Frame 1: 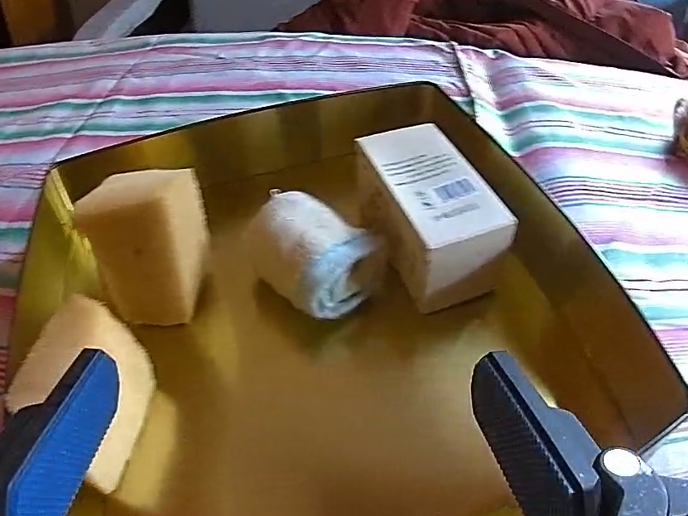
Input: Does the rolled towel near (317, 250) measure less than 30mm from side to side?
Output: No
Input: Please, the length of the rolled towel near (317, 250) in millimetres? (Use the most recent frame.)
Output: Approx. 74mm
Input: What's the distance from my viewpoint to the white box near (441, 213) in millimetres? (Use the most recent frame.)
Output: Approx. 246mm
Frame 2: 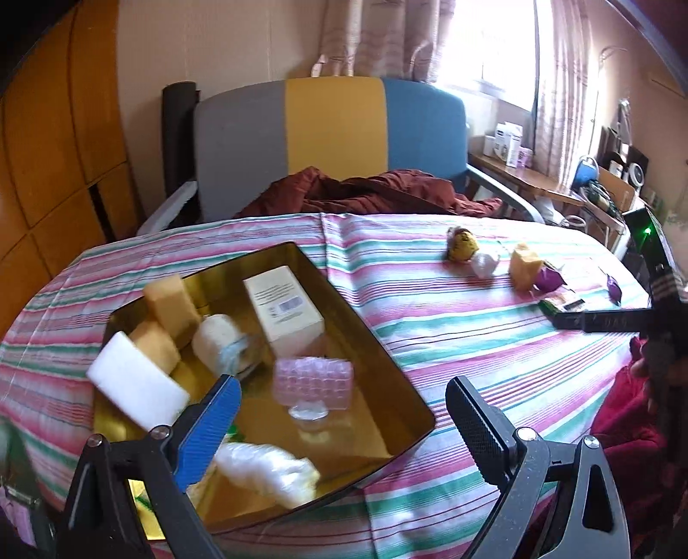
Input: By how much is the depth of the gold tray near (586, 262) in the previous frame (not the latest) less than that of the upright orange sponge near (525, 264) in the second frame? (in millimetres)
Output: 105mm
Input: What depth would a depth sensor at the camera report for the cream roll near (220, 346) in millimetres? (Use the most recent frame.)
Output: Approx. 224mm
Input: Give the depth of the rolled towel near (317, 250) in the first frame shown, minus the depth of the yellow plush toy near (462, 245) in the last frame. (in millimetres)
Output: -126mm
